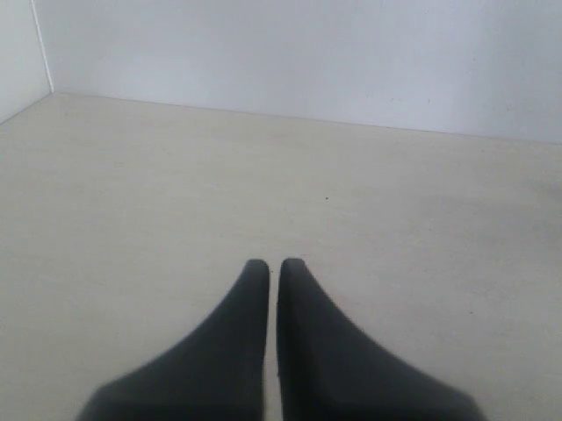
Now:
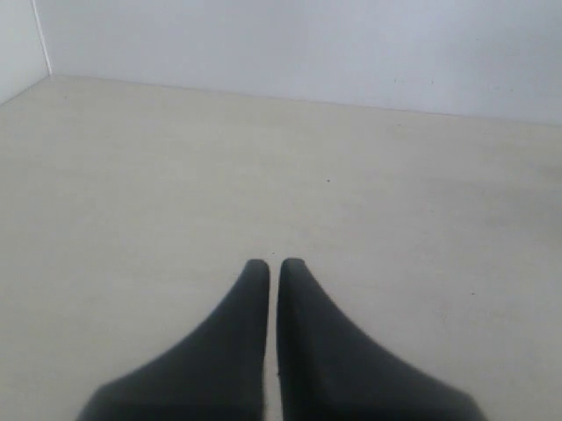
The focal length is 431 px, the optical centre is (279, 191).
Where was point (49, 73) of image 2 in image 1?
[51, 90]
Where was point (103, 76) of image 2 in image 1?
[104, 93]
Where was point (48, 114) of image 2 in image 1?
[50, 130]
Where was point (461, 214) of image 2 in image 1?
[457, 227]
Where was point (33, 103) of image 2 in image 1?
[35, 120]
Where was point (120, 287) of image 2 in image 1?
[120, 300]
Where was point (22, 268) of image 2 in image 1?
[22, 283]
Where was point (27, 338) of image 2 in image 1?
[27, 352]
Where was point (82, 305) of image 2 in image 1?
[82, 319]
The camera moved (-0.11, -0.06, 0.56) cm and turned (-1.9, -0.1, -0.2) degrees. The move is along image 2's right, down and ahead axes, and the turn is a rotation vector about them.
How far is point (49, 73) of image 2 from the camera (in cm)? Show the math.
Same point in image 1: (51, 90)
Lens distortion: small
Corrected for the turn = (51, 90) rotated by (1.9, 0.1, 0.2) degrees = (50, 74)
Parallax in x = 50 - 49 = 1 px, too small to triangulate
Depth by eye ~ 71.4 cm
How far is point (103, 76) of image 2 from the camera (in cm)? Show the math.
Same point in image 1: (104, 93)
Lens distortion: small
Corrected for the turn = (104, 93) rotated by (1.9, 0.1, 0.2) degrees = (104, 77)
Parallax in x = 104 - 103 = 1 px, too small to triangulate
Depth by eye ~ 71.0 cm
